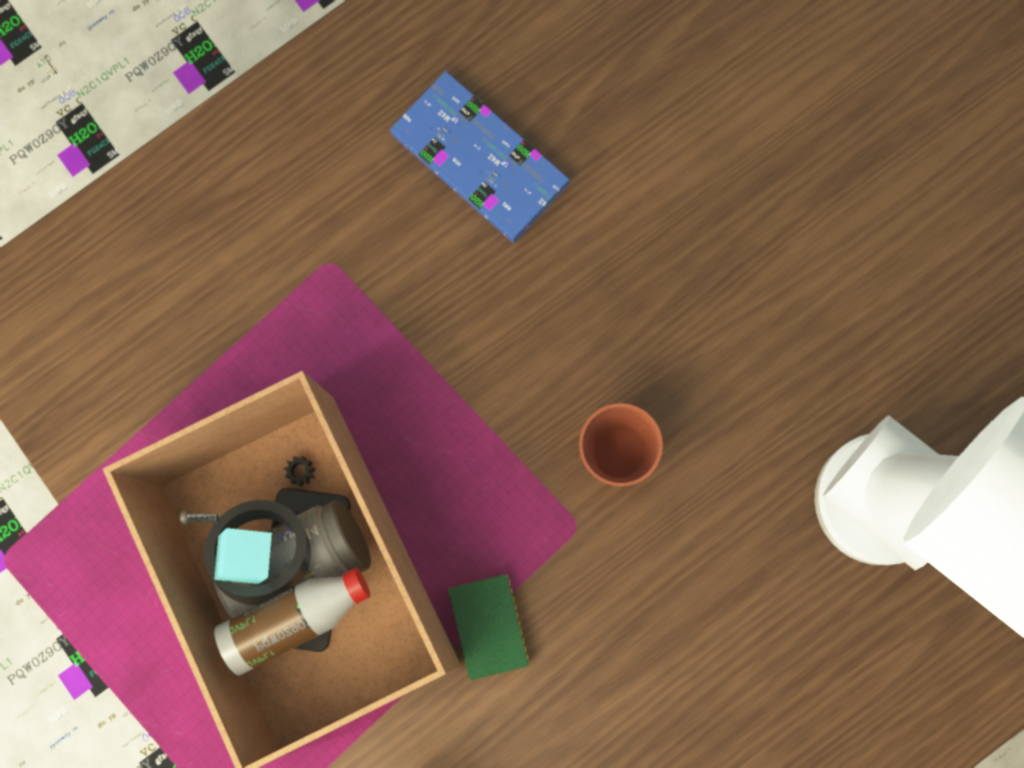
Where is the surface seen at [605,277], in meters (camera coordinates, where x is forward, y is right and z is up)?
(1.512, 0.096, 0.109)

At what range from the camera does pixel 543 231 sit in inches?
59.92

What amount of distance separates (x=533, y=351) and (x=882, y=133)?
42.5 centimetres

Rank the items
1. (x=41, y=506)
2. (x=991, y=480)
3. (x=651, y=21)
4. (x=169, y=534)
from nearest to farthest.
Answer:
(x=991, y=480), (x=169, y=534), (x=651, y=21), (x=41, y=506)

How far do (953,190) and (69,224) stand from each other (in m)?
0.916

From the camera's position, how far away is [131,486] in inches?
54.35

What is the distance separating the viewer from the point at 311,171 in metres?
1.543

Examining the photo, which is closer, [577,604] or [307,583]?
[307,583]

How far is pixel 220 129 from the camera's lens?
5.101ft

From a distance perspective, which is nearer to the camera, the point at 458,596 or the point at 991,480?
the point at 991,480

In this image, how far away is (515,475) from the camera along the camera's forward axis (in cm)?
148.5

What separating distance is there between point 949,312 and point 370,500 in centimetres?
61.2

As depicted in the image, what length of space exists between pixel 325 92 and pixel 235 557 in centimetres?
52.2

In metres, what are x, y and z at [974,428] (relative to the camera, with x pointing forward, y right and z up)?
(1.471, 0.461, -0.044)

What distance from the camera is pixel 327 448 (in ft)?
4.905

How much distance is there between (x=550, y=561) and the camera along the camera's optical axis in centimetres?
147.1

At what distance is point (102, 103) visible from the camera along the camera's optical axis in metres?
2.255

